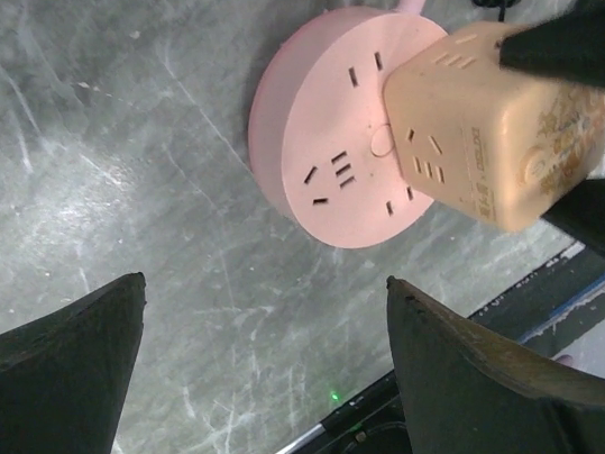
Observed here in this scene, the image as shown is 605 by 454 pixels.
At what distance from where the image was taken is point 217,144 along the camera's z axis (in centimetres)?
21.1

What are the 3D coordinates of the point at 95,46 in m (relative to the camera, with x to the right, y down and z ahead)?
(-0.075, -0.066, 0.173)

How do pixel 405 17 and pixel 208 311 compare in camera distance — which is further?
pixel 208 311

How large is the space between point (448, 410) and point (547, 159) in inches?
4.38

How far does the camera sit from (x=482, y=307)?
0.361m

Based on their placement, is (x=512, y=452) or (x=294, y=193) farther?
(x=294, y=193)

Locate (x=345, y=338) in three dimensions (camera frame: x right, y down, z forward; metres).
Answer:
(0.027, 0.071, 0.311)

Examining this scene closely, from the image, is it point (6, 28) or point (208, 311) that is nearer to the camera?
point (6, 28)

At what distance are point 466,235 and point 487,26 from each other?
15.2 cm

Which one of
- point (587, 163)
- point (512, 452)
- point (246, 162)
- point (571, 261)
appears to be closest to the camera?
point (512, 452)

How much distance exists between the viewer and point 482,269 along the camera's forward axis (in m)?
0.338

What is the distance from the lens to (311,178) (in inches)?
7.67

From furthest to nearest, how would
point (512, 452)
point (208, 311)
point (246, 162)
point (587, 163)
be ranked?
point (208, 311) → point (246, 162) → point (587, 163) → point (512, 452)

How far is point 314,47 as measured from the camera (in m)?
0.184

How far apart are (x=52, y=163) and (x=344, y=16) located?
0.422 feet

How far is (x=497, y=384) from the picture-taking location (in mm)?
73

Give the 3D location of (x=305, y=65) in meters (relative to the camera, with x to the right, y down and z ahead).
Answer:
(0.001, -0.060, 0.182)

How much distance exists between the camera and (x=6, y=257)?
0.635 feet

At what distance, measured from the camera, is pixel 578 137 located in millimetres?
173

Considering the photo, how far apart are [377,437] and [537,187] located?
231 mm

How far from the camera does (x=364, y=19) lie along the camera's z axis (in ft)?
0.602

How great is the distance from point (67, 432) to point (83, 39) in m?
0.135

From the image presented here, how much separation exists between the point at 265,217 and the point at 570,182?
5.19 inches
